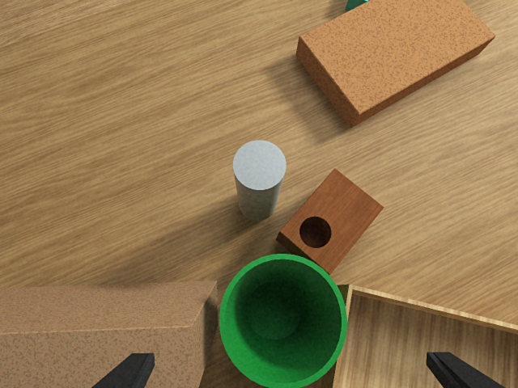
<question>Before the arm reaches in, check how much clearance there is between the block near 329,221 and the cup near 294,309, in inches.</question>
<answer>0.5 in.</answer>
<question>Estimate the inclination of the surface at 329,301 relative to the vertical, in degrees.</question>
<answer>7 deg.</answer>
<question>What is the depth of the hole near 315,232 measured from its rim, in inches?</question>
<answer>1.1 in.</answer>
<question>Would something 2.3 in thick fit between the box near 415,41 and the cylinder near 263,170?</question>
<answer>Yes.</answer>
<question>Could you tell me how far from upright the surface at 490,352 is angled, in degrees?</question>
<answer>90 deg.</answer>
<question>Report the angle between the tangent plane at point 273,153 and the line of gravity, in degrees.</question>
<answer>90 deg.</answer>
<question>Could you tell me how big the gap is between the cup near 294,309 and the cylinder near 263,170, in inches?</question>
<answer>1.5 in.</answer>
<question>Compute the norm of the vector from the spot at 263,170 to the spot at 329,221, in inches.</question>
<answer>2.8 in.</answer>
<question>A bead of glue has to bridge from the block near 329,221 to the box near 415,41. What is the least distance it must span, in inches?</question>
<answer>2.3 in.</answer>
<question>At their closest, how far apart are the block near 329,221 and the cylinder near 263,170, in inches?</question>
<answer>0.6 in.</answer>
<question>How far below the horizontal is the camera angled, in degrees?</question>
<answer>74 deg.</answer>
